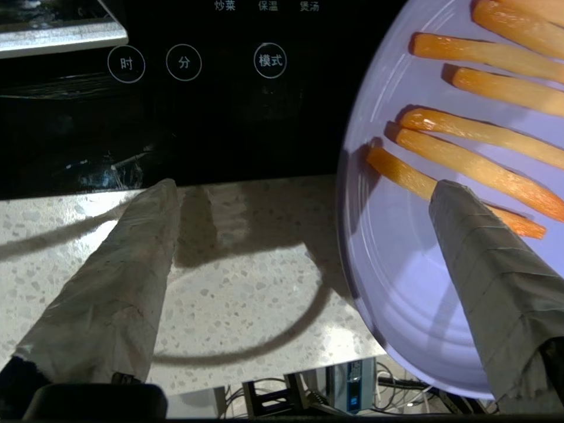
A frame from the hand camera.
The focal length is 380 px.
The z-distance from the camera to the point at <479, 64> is 16.0 centimeters.
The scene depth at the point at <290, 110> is 15.0 centimeters.
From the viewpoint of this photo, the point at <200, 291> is 16.6 centimeters away.
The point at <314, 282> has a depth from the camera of 17.8 centimeters.
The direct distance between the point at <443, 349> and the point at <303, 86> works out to 14.0 centimeters.
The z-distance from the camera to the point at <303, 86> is 14.9 centimeters.
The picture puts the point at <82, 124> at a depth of 13.4 centimeters.
